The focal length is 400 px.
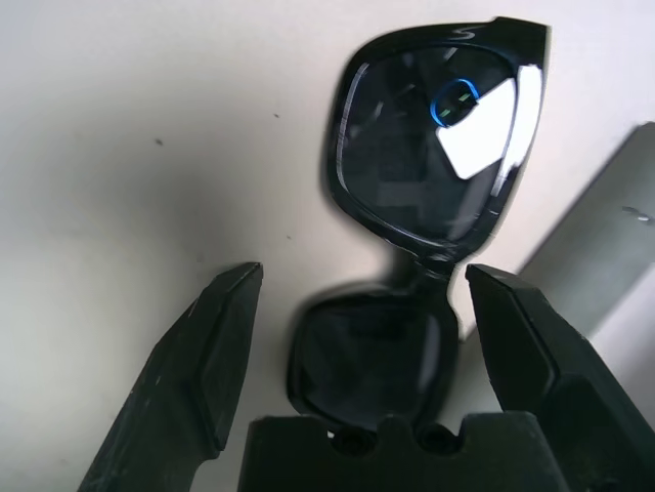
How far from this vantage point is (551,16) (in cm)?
12.2

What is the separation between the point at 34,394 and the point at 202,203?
7.5 cm

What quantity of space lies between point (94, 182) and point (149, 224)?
0.017m

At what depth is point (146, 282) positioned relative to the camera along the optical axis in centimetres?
11.5

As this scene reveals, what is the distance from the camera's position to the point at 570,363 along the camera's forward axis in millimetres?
79

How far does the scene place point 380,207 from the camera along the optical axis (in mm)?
121

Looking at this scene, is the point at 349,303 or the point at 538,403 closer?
the point at 538,403

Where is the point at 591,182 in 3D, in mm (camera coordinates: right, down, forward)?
(102, -24, 154)

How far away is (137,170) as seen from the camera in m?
0.103

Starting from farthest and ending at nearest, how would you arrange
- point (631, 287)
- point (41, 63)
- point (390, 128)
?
1. point (631, 287)
2. point (390, 128)
3. point (41, 63)

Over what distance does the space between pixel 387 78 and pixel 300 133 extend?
0.094ft

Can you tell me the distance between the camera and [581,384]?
0.249ft

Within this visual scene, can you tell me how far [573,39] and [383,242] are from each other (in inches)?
3.48

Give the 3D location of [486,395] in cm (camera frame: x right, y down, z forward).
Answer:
(6.0, 5.5, 14.8)

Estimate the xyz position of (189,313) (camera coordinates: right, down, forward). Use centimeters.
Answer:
(-3.2, 1.6, 9.5)

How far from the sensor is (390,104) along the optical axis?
11.4cm

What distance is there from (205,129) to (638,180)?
5.89 inches

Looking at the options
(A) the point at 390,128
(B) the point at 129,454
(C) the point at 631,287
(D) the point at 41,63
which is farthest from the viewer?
(C) the point at 631,287

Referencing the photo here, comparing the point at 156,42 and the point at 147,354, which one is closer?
the point at 156,42

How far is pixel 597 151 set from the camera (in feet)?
0.486

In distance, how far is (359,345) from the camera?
13.4cm

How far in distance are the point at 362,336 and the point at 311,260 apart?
0.101ft

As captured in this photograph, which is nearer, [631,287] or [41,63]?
[41,63]
